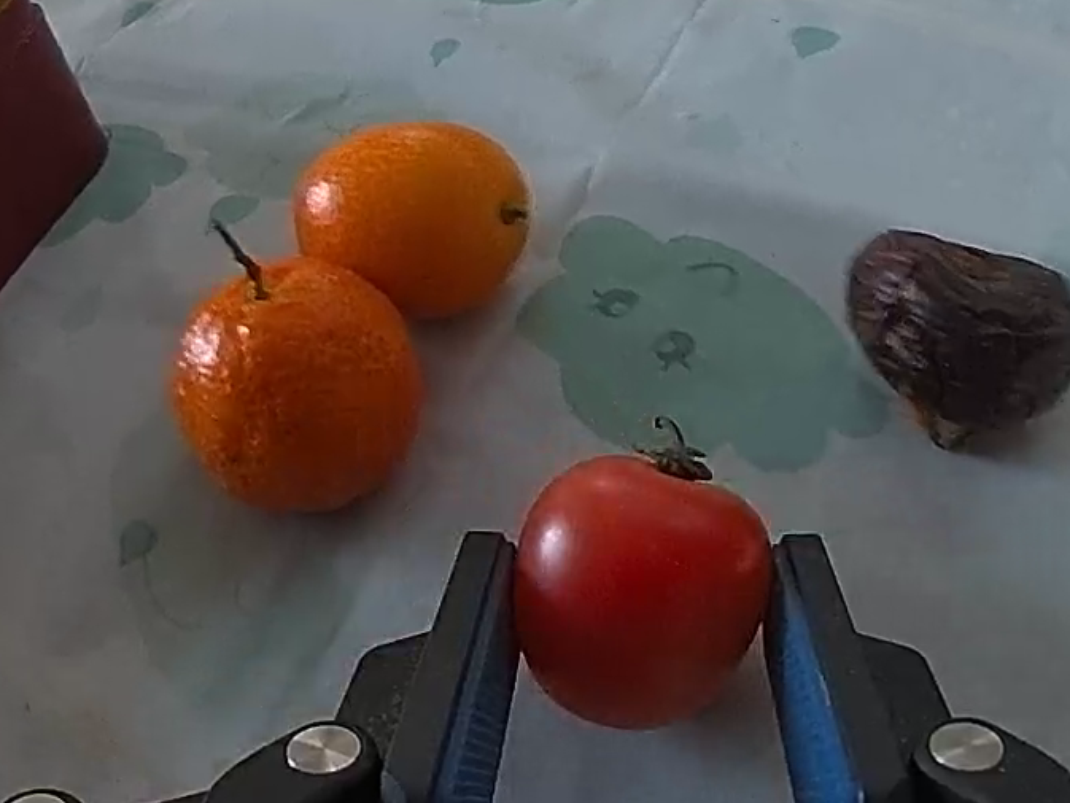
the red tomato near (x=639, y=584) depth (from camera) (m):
0.10
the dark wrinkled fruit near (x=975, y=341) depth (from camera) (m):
0.13
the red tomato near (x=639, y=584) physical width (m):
0.03
